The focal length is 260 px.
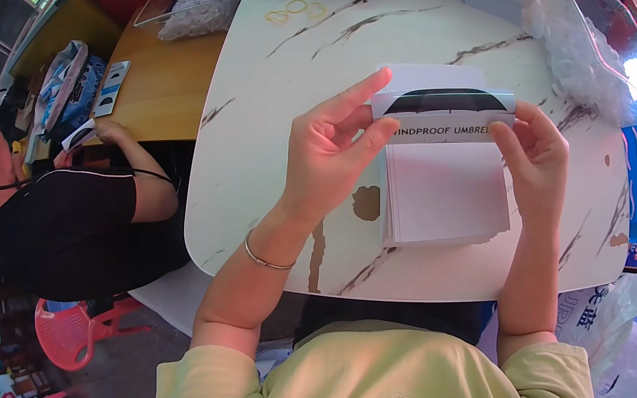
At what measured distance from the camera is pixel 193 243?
342 millimetres

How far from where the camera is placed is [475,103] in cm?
16.7

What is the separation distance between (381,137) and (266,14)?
34.9cm

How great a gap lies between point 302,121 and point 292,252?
4.74 inches

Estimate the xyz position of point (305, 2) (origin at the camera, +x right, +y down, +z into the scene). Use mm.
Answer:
(-29, -329, 354)

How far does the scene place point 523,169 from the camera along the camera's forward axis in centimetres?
16.1

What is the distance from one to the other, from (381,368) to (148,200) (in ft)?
1.623

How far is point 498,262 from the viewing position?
27.3 centimetres

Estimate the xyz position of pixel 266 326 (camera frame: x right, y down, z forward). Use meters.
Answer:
(-0.237, 0.560, 1.054)

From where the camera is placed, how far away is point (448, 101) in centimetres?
17.3

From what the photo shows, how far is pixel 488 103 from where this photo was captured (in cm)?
16.4

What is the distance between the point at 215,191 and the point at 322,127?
21.5 centimetres

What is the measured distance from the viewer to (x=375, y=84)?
0.570 feet

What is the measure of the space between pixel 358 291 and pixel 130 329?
135.4 cm

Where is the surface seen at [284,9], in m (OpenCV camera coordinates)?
(-0.064, -0.318, 0.359)

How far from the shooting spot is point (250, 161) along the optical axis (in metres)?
0.337

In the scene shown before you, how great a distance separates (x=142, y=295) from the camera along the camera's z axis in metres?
0.733
